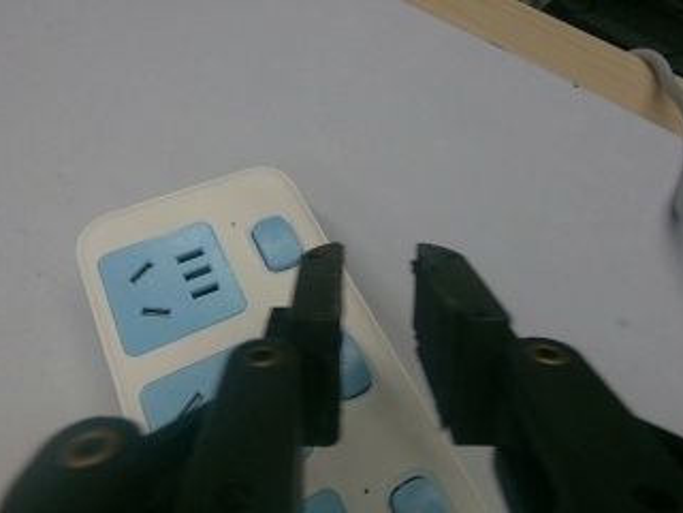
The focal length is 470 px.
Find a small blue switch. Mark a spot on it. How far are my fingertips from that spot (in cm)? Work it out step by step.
Where the fingertips would meet: at (375, 283), depth: about 11.2 cm
Small blue switch: at (274, 238), depth: about 14.2 cm
Forward = object depth - fingertip depth = 14.2 - 11.2 = 3.0 cm
Right of the fingertips: about -2.8 cm
Down from the fingertips: about -1.2 cm
Distance = sqrt(forward^2 + right^2 + down^2) = sqrt(3.0^2 + (-2.8)^2 + (-1.2)^2) = 4.3 cm
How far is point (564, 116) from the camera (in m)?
0.23
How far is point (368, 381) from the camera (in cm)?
12.3
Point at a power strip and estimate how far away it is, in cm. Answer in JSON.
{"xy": [186, 257], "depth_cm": 13.7}
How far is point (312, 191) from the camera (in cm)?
19.2
